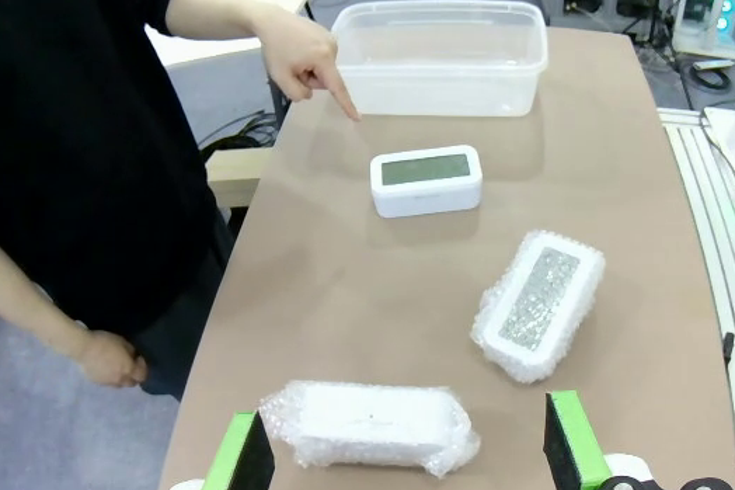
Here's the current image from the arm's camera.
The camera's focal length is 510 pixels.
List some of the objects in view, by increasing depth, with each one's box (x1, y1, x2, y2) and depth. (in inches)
bubble wrapped white box: [259, 380, 480, 477]; 16.4 in
bubble wrapped white box: [471, 232, 605, 383]; 18.7 in
white digital clock: [370, 145, 483, 218]; 23.9 in
clear plastic container: [332, 0, 547, 117]; 32.6 in

